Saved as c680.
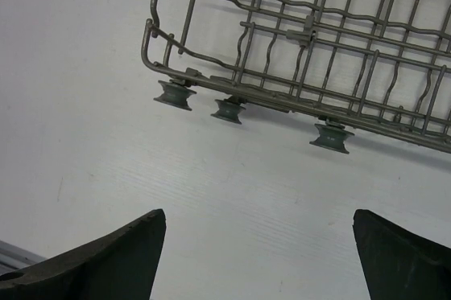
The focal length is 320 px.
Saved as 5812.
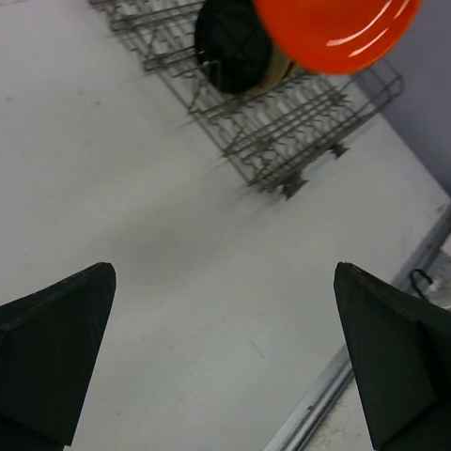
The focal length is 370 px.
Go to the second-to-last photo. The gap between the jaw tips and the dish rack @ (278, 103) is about 10.2 centimeters.
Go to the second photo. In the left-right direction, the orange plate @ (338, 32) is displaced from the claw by 7.5 centimeters to the right.
